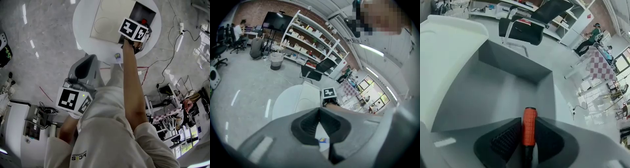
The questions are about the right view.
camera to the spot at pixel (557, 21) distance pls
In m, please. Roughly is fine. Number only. 1.61
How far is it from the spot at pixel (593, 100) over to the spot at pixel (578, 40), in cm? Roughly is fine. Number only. 229
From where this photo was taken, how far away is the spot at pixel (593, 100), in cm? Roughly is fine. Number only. 152
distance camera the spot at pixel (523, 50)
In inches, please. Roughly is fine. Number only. 53
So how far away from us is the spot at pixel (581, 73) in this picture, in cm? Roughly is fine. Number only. 189
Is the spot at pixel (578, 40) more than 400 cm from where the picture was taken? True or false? False.
